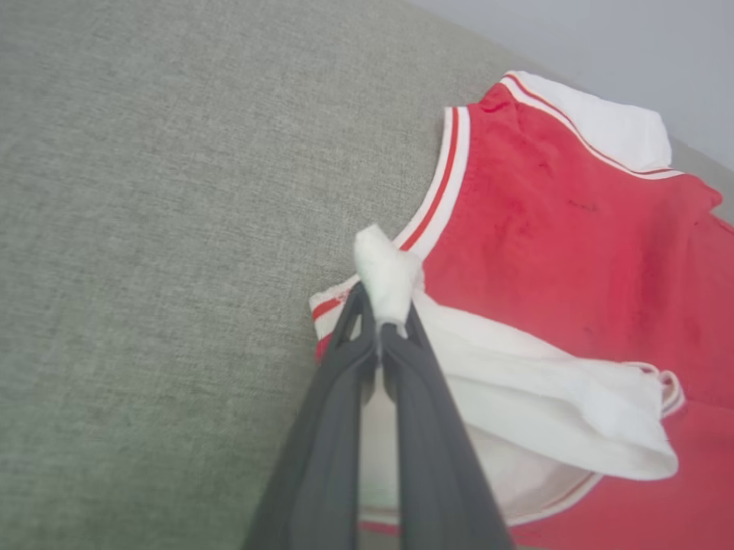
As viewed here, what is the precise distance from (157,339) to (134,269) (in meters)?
0.027

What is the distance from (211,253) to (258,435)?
0.220 feet

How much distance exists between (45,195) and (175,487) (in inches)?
4.34

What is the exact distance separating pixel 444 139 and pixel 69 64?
17.9 cm

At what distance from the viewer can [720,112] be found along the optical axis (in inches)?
19.06

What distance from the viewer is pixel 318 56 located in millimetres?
214

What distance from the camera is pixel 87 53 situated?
16.6cm

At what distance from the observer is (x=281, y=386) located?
0.134 metres

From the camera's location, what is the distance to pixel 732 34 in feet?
1.301

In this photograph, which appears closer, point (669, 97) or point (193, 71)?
point (193, 71)

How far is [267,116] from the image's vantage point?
181 mm

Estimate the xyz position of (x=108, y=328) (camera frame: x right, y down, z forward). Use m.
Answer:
(-0.083, 0.017, 0.125)

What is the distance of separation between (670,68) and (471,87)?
0.404m

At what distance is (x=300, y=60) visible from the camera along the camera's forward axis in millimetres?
208

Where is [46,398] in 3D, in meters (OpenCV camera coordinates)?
(-0.094, 0.036, 0.113)

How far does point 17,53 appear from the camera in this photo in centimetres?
15.7

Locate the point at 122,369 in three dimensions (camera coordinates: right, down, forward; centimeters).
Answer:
(-7.6, 2.9, 12.2)

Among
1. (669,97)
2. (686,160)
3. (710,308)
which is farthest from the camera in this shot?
(669,97)

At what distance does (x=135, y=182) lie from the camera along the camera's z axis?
5.79 inches

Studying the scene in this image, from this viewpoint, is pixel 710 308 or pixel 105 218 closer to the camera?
pixel 105 218

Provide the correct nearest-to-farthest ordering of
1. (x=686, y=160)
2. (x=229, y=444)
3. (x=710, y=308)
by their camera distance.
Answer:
1. (x=229, y=444)
2. (x=710, y=308)
3. (x=686, y=160)

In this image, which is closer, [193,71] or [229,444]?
[229,444]

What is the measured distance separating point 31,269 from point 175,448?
0.075m
